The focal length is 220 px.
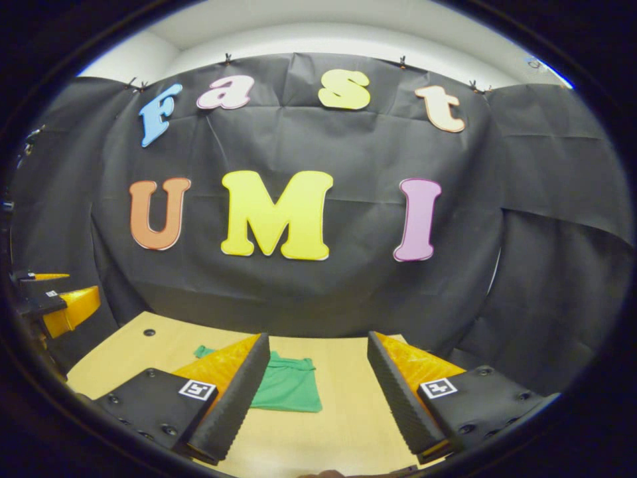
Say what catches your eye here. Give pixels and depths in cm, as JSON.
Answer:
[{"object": "shirt", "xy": [286, 390], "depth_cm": 42.9}]

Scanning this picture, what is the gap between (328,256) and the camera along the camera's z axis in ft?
2.170

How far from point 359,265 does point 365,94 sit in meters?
0.713

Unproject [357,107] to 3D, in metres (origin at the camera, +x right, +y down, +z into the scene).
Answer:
(0.140, -0.536, 0.617)

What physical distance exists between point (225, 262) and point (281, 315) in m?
0.278

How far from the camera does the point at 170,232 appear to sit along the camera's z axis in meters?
0.622

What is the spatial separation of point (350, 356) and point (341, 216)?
0.526m

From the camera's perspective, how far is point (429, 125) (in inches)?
24.04

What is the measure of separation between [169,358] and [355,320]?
2.207ft

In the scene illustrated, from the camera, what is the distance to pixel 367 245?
2.147ft

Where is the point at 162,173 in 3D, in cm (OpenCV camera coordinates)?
(-56.6, -27.8, 59.0)

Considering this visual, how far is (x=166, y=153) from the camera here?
579 millimetres

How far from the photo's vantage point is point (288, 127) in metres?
0.615

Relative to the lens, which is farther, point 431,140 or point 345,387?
point 431,140

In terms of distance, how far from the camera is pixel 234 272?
0.653m

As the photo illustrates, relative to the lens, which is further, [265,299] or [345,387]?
[265,299]

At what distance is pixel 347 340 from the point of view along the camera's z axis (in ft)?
2.342
